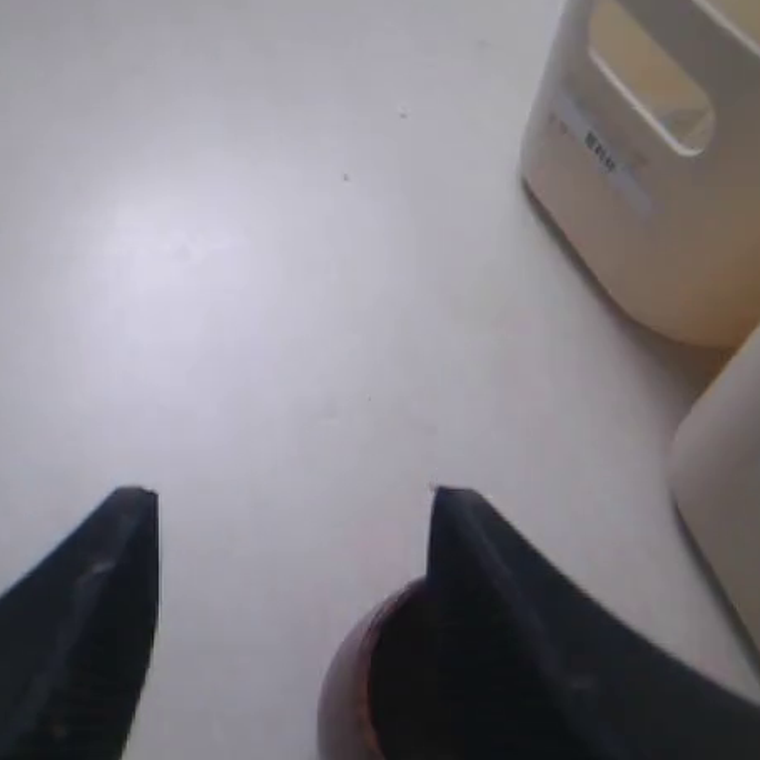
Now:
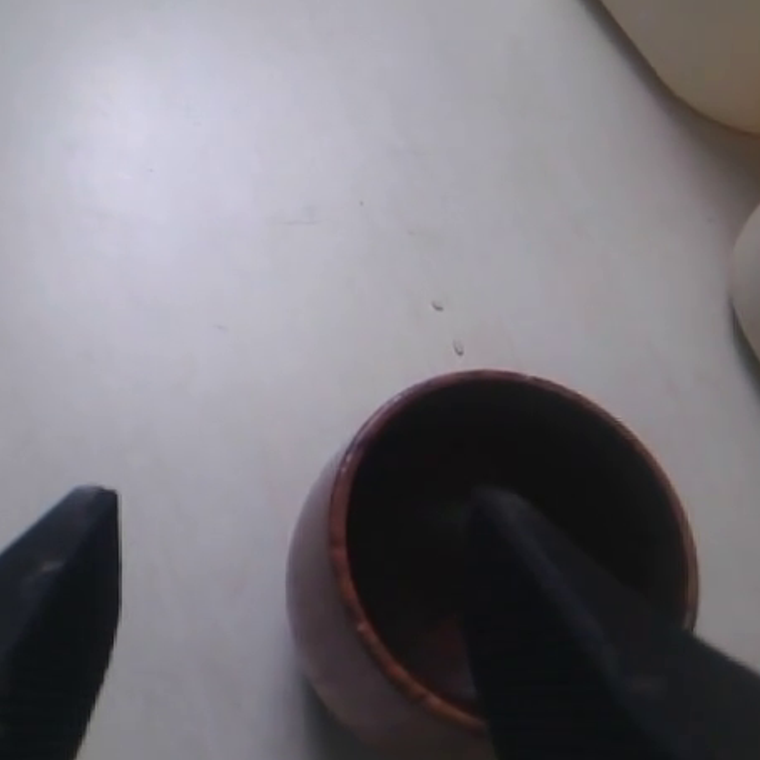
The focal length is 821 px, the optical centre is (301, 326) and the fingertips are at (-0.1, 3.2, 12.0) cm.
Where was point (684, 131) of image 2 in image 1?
[630, 342]
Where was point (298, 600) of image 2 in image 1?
[328, 743]
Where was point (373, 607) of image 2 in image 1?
[392, 756]
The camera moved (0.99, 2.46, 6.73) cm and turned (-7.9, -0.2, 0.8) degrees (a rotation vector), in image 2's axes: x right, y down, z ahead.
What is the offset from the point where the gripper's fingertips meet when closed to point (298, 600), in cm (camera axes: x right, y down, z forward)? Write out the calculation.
In image 1: (328, 743)
Lens distortion: small
Without the rotation = (328, 743) rotated by (7.9, 0.2, -0.8) degrees = (334, 609)
Shift in x = 334 − 298 = 36 px
Pixels from centre = 334 − 301 = 33 px
Depth = (focal length × move right − pixels from centre × move ahead) / shift = (821 × 0.99 − 33 × 6.73) / 36 = (812.79 − 222.09) / 36 = 590.7 / 36 = 16.4 cm
Right of the camera = (x − centre x) × depth / focal length = (298 − 301) × 16.4 / 821 = -0.1 cm
Down from the camera = (y − centre y) × depth / focal length = (600 − 326) × 16.4 / 821 = 5.5 cm
From the fingertips = (right, down, depth) − fingertips = (-0.1, 5.5, 16.4) − (-0.1, 3.2, 12.0) = (0.0, 2.3, 4.4) cm
Is that point where the fingertips would close? no
